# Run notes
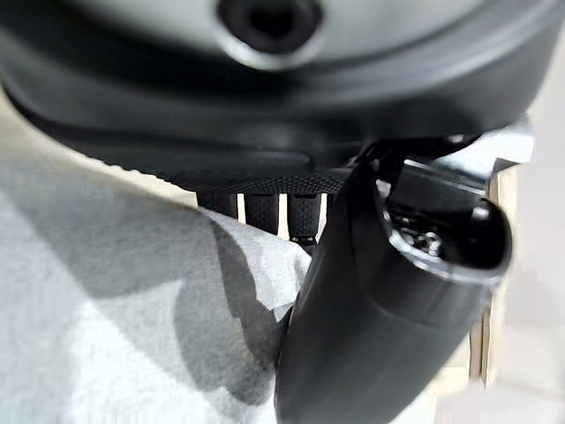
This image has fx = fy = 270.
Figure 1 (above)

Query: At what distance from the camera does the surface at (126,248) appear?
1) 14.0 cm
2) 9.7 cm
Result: 2
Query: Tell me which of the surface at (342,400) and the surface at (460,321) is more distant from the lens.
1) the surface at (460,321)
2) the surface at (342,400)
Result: 2
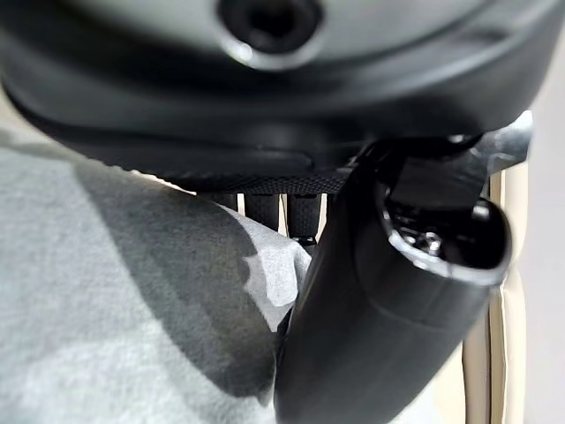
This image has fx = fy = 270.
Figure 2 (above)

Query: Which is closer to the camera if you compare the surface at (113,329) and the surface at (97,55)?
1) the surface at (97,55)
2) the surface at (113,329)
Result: 1
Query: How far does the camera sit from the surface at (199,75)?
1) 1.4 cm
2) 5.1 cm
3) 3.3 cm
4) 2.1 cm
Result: 2
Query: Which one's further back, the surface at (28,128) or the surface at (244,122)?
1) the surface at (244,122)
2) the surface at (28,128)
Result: 2
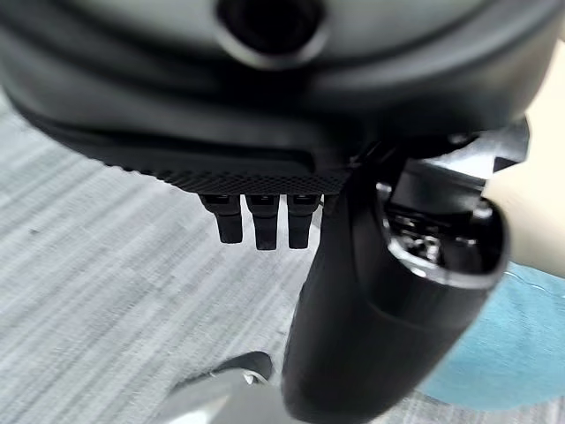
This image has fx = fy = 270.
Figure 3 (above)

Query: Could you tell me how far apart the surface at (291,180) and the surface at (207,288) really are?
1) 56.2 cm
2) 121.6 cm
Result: 1
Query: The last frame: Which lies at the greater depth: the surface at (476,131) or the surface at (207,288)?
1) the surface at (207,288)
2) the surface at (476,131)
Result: 1
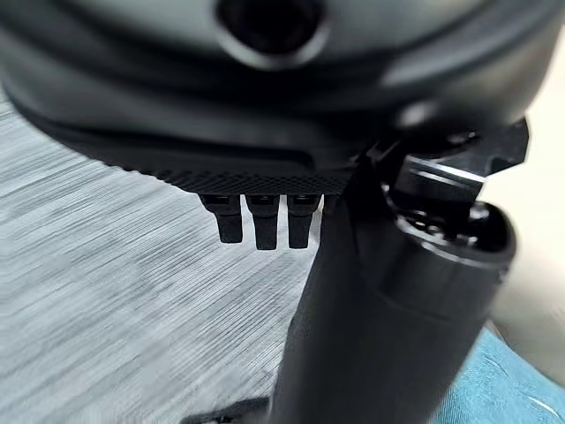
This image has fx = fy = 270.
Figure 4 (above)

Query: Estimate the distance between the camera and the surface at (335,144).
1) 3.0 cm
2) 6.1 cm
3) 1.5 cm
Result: 2
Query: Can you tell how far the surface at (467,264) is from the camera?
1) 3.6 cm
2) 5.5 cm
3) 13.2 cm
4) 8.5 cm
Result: 2
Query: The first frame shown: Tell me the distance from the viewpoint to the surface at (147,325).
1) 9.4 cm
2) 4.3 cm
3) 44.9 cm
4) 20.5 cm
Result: 1
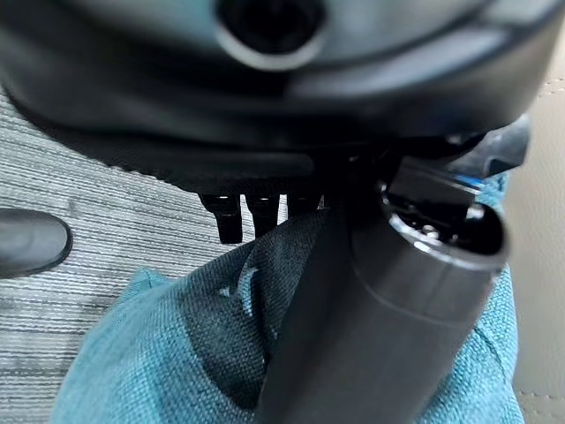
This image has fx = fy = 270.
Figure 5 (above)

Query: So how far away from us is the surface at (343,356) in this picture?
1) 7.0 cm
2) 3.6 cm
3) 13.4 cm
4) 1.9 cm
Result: 1
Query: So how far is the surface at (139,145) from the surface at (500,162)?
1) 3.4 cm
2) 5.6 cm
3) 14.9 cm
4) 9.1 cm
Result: 4
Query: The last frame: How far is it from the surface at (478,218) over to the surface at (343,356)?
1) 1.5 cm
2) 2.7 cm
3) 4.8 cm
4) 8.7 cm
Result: 3
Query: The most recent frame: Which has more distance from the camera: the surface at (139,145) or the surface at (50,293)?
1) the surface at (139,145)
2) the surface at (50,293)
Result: 2
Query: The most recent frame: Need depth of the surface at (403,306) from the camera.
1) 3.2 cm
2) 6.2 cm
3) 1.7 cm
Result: 2
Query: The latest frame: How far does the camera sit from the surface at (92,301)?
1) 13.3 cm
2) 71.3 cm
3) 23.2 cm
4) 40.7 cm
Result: 4
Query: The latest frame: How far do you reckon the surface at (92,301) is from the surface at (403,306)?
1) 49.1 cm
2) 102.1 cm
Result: 1
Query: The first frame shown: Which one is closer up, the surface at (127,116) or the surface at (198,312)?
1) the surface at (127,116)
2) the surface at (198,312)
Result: 1
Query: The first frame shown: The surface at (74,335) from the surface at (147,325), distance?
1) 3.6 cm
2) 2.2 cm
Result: 2
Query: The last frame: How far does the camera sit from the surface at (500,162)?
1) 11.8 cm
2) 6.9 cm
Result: 2
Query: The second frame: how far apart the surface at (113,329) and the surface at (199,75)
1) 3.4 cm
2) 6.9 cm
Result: 2
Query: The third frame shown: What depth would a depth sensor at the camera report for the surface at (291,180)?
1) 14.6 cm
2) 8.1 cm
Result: 2
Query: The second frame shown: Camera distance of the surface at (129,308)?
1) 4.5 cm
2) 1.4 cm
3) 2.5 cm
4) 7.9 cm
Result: 4
